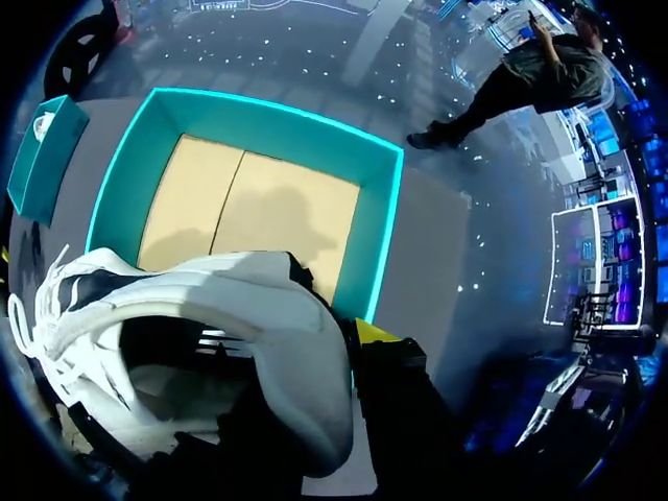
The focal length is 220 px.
> How far is the shoebox at <388, 223> from where the picture was taken (mm)? Answer in JSON.
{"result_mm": 241}
> how far apart pixel <289, 143> and pixel <438, 297>
(in mm) Answer in JSON.
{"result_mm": 399}
> what is distance of pixel <289, 143> to the camera
(in mm) Answer in JSON.
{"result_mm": 295}
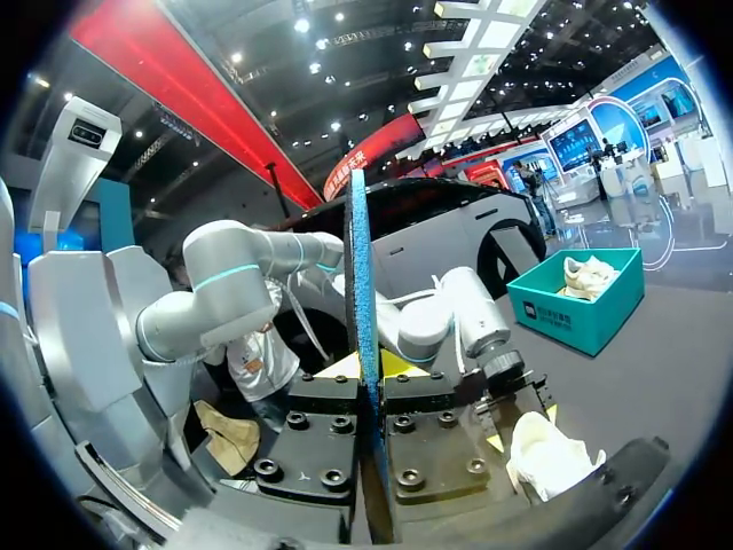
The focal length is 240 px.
> How far is the teal shoebox at <561, 324> from where the picture was taken (mm)? Answer in JSON.
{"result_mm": 447}
> how far apart the teal shoebox at <561, 324> and pixel <252, 205>
(in mm) Answer in JSON.
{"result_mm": 6509}
> what is distance of pixel <554, 169> to the camera
(in mm) Answer in JSON.
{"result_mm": 5800}
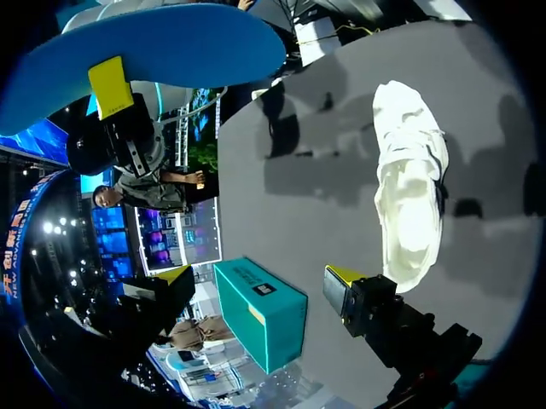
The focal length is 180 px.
> How far is pixel <329, 273> from where the picture was taken (mm)? Answer in JSON.
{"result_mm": 96}
> how far apart pixel <304, 318> and the shoe at <410, 187>
(in mm) Answer in JSON.
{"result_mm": 443}
> what is distance of the shoe at <410, 187> to the camera
(in mm) Answer in JSON.
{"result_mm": 197}
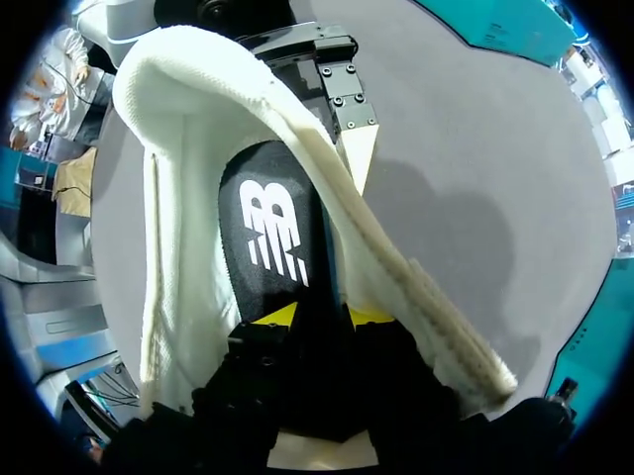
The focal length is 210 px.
> How far is pixel <284, 179> from where the picture was taken (mm)? Answer in JSON.
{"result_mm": 113}
> how far apart pixel <473, 323> and the black insole at <272, 228>
(in mm) Answer in JSON.
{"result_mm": 162}
> what is distance of the black insole at <272, 228> to the camera
(in mm) Answer in JSON.
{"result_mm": 113}
